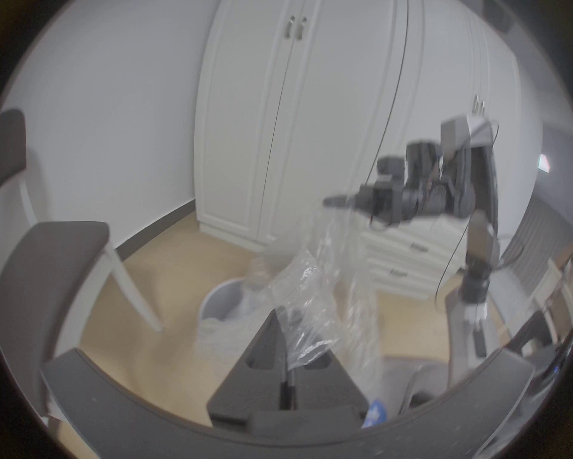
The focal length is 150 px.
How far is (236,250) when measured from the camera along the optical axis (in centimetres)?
84.1

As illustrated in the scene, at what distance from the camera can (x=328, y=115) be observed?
1.514 feet

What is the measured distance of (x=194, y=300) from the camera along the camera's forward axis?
1.786 ft

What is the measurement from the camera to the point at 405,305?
71.6 cm

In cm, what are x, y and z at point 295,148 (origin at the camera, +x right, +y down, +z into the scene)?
(3.7, -31.3, 54.9)

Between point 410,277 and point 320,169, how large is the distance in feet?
2.505

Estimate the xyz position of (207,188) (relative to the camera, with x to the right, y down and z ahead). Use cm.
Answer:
(-40.2, -21.5, 72.4)

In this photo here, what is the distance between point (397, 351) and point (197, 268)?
1.028m

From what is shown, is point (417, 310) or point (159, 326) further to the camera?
point (417, 310)

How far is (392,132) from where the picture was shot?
429 millimetres

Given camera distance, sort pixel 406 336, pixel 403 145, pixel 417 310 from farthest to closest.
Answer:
1. pixel 417 310
2. pixel 406 336
3. pixel 403 145

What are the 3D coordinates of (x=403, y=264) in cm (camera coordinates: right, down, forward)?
(61.1, 18.0, 67.8)

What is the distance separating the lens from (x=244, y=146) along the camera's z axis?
0.584 m

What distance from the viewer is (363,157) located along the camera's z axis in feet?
1.657

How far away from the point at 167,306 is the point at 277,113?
0.862 meters

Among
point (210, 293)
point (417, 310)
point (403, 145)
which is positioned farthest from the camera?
point (417, 310)

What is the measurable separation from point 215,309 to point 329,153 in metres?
0.643

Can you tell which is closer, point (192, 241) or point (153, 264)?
point (153, 264)

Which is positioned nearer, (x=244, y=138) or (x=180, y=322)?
(x=180, y=322)

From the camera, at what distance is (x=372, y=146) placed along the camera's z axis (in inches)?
18.74

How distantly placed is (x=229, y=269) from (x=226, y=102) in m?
0.751

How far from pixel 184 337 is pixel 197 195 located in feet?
2.220

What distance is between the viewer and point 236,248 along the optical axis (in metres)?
0.857
